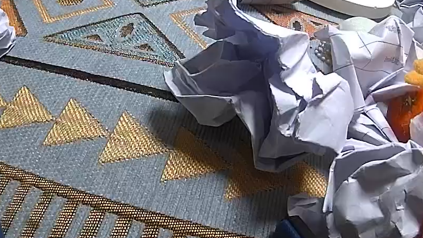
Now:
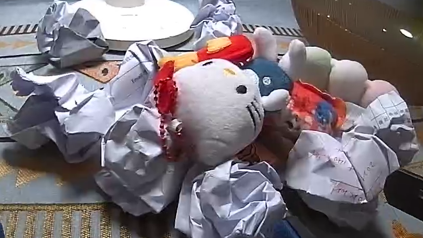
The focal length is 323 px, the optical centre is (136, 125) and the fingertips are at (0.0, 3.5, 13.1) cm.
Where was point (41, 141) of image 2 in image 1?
[225, 118]
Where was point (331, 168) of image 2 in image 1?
out of view
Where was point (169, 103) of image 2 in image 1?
out of view
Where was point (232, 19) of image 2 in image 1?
out of view
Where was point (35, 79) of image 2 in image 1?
[256, 23]
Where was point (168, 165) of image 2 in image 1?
out of view
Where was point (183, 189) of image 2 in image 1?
out of view
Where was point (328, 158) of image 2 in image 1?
out of view
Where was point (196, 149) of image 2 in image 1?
out of view
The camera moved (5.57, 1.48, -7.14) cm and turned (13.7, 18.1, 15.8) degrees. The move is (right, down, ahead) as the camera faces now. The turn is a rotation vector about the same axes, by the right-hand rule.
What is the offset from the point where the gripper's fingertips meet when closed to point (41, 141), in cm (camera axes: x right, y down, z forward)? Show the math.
In image 1: (225, 118)
Lens distortion: small
Without the rotation = (225, 118) rotated by (-13.7, -18.1, -15.8) degrees = (128, 185)
Shift in x = 128 - 41 = 87 px
Pixels from centre = 128 - 136 = -8 px
Depth = (focal length × move right - pixels from centre × move ahead) / shift = (323 × 5.57 - (-8) × (-7.14)) / 87 = (1799.11 - 57.12) / 87 = 1741.99 / 87 = 20.0 cm
Right of the camera ≈ -6.1 cm
Down from the camera ≈ 1.0 cm
From the fingertips = (right, down, depth) - fingertips = (-6.1, 1.0, 20.0) - (0.0, 3.5, 13.1) = (-6.1, -2.5, 6.9) cm
Between the fingers? no
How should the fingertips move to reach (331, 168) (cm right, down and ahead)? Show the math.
In image 1: out of view, so can't triangulate
Depth by eye ≈ 15.1 cm
Right of the camera ≈ 10.6 cm
Down from the camera ≈ 2.4 cm
From the fingertips = (right, down, depth) - fingertips = (10.6, 2.4, 15.1) - (0.0, 3.5, 13.1) = (10.6, -1.1, 2.0) cm
Between the fingers? no
